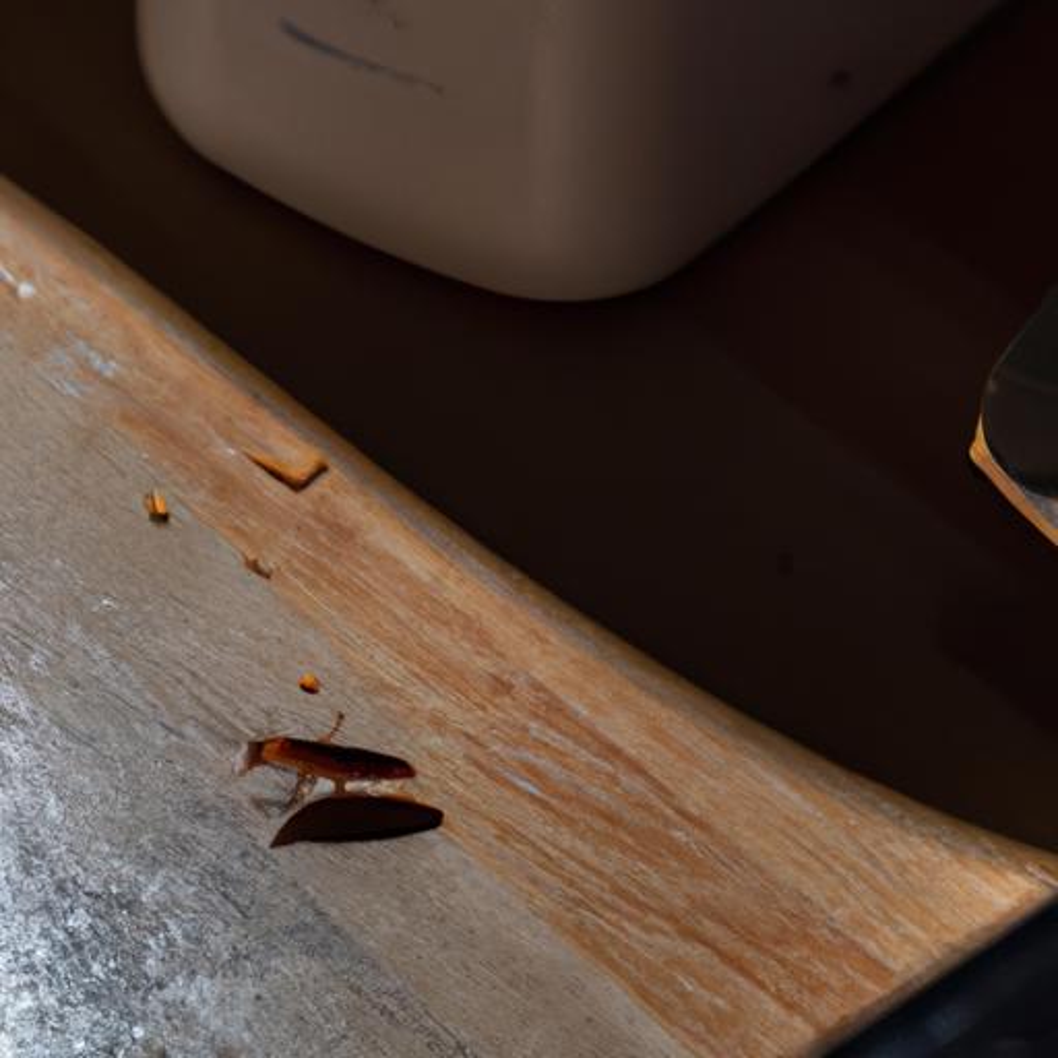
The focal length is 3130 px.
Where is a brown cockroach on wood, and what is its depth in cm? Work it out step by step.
Location: (321, 761)
Edge pixels: (240, 757), (414, 769)
Apparent span = sqrt((414 - 240)**2 + (769 - 757)**2) = 174 px
Real span ~ 1.5 cm
Depth = focal length * real span / apparent span = 3130 * 1.5 / 174 = 27.0 cm
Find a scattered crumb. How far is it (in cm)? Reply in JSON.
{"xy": [290, 470], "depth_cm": 27.5}
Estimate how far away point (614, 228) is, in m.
0.278
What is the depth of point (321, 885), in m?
0.259
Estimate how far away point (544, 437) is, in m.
0.279
